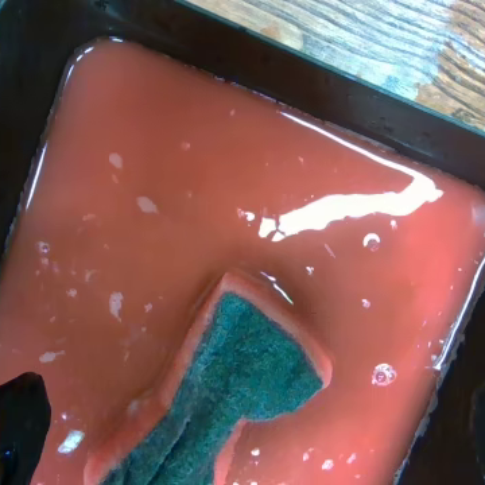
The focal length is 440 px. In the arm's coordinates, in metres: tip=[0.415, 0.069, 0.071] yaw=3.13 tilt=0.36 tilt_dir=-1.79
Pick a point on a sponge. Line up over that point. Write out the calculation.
Sponge: pixel (249, 371)
Going straight down, the gripper lands at: (247, 335)
Error right in the image ≈ 0.001 m
Error up in the image ≈ -0.011 m
Image right, in the arm's axes = (cos(yaw), sin(yaw)) = (cos(3.13), sin(3.13)) = (-1.000, 0.012)
Image up, in the arm's axes = (-sin(yaw), cos(yaw)) = (-0.012, -1.000)
Move = error right · image right + error up · image up = 0.001 · (-1.000, 0.012) + (-0.011) · (-0.012, -1.000) = (-0.001, 0.011) m
Target = tip + move = (0.415, 0.069) + (-0.001, 0.011) = (0.414, 0.080) m
Distance to move = √((-0.001)² + 0.011²) = 0.011 m
Lined up to begin with (within 0.02 m)? 0.011 < 0.02, so yes
